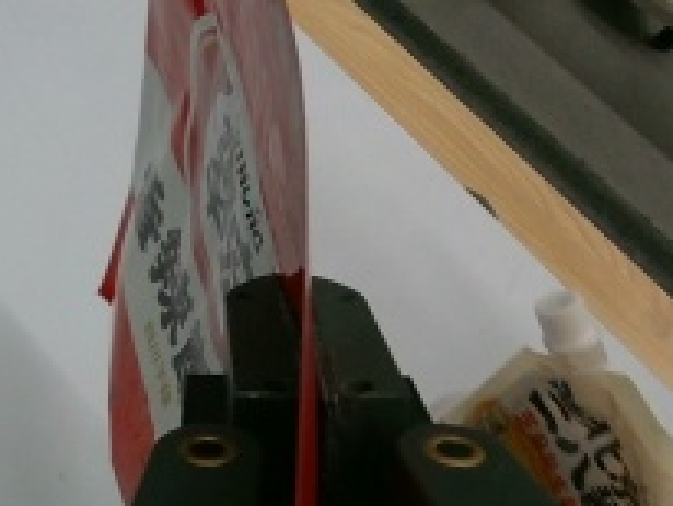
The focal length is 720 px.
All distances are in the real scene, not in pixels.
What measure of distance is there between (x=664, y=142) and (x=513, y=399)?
153.1 cm

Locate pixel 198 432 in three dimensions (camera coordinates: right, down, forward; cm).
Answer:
(-1.5, 1.9, 7.3)

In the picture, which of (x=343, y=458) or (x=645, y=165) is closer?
(x=343, y=458)

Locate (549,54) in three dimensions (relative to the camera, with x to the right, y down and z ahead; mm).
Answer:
(471, -446, 1721)

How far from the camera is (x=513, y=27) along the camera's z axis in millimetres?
1726

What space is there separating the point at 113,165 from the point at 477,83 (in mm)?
1279

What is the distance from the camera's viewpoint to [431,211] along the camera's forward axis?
491 millimetres

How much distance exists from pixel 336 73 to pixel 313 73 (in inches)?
0.71

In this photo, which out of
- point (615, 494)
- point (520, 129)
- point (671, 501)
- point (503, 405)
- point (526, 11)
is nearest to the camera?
point (671, 501)

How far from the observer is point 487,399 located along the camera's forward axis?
339mm

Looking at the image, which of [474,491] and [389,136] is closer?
[474,491]

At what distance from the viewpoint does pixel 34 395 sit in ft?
1.09

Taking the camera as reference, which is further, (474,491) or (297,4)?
(297,4)

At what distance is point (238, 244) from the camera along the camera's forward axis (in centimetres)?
13.7

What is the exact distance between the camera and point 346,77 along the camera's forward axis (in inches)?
20.87

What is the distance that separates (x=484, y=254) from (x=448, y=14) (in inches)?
51.47

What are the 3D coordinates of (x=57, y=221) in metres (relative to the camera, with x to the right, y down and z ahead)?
(-0.158, -0.018, 0.387)

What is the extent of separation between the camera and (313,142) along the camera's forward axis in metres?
0.49

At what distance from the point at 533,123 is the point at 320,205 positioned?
121.6 cm

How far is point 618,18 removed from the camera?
1890 millimetres

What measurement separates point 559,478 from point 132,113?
12.53 inches

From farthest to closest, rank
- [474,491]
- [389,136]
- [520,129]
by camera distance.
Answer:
1. [520,129]
2. [389,136]
3. [474,491]

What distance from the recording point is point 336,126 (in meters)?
0.50
